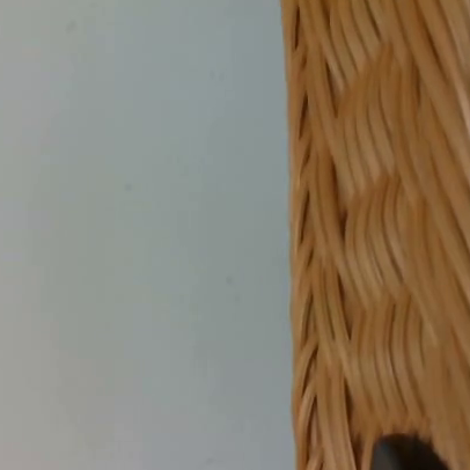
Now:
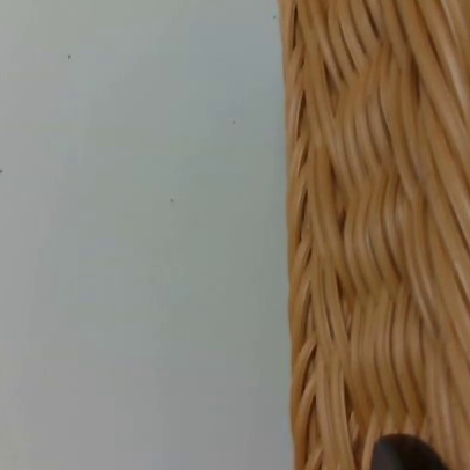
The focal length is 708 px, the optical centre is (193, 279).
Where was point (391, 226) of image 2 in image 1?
moved
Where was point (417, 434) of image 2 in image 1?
moved
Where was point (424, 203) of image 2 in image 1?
moved
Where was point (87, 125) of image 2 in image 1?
out of view
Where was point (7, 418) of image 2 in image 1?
out of view
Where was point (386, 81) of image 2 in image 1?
moved
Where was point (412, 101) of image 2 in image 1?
moved
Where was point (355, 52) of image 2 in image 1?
moved
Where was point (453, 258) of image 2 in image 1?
moved
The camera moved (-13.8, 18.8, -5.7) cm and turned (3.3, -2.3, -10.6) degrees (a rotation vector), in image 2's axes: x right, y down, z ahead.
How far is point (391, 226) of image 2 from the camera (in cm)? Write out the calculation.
Same point in image 1: it moved, so can't triangulate
Estimated depth ~ 13.2 cm
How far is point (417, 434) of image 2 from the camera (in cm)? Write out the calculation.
Same point in image 1: it moved, so can't triangulate
Estimated depth ~ 12.0 cm
